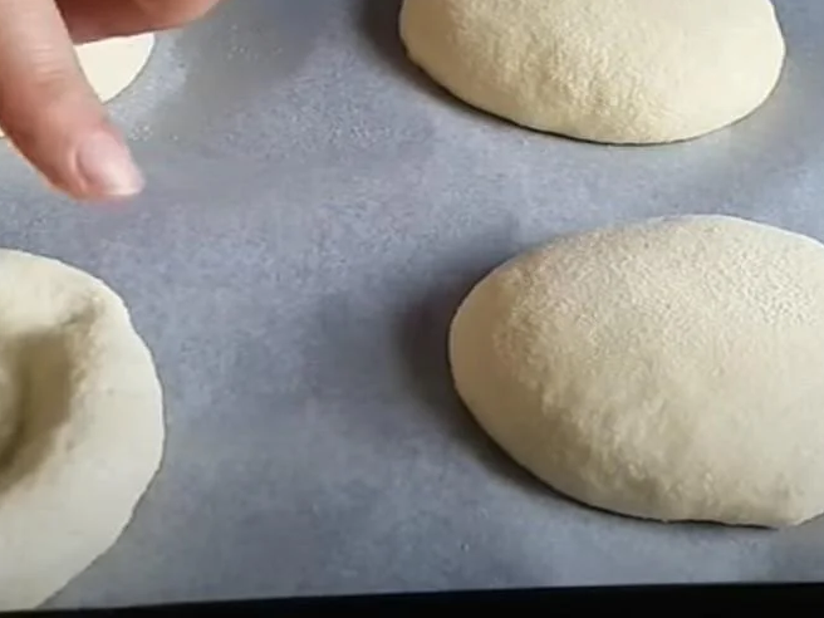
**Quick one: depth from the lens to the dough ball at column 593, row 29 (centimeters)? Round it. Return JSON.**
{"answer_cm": 65}

